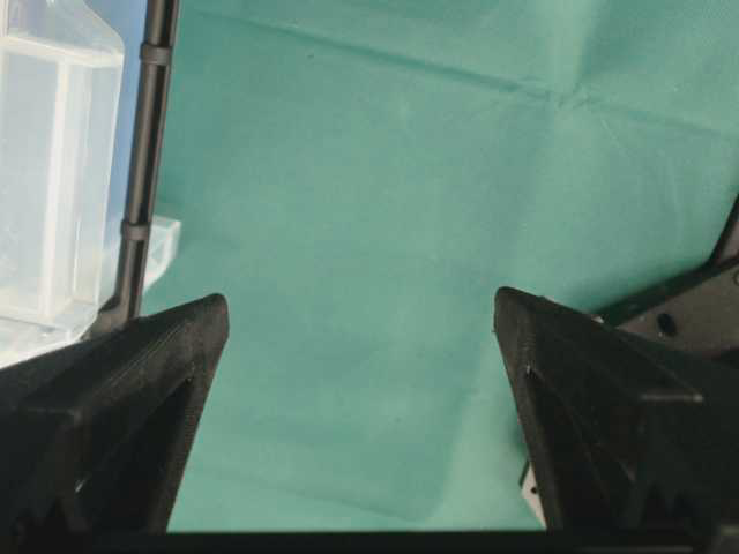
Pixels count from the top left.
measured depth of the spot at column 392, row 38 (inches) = 13
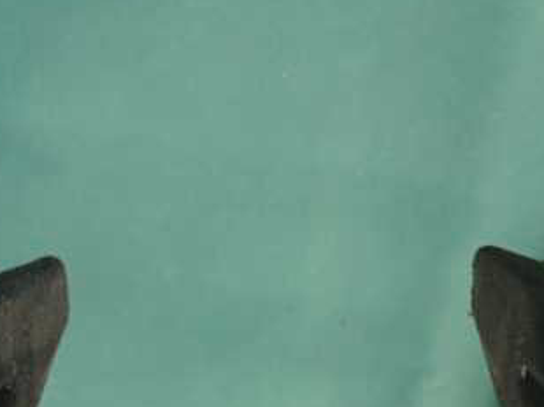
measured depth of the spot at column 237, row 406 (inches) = 15
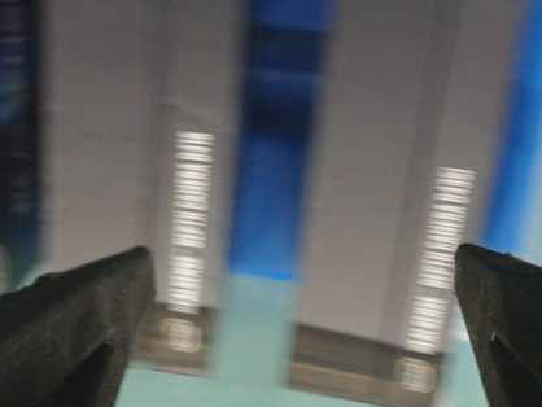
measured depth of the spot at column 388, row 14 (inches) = 9
